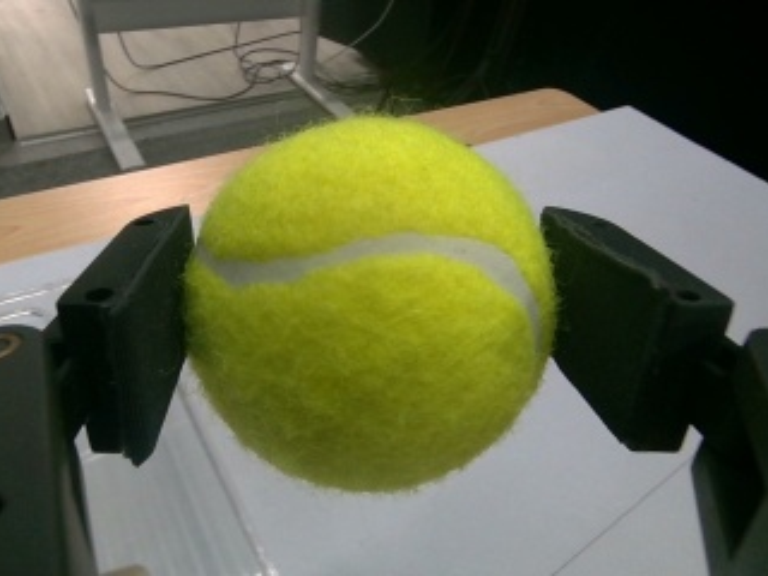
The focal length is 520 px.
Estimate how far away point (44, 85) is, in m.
1.87
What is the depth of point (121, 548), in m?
0.21
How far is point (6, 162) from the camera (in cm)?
151.9
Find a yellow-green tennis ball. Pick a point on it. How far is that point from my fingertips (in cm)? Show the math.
Where the fingertips would meet: at (353, 265), depth: about 10.8 cm
Yellow-green tennis ball: at (370, 282), depth: about 7.8 cm
Ahead = object depth - fingertip depth = 7.8 - 10.8 = -3.0 cm
Right of the fingertips: about 0.1 cm
Down from the fingertips: about 0.4 cm
Total distance = sqrt(ahead^2 + right^2 + down^2) = sqrt((-3.0)^2 + 0.1^2 + 0.4^2) = 3.0 cm
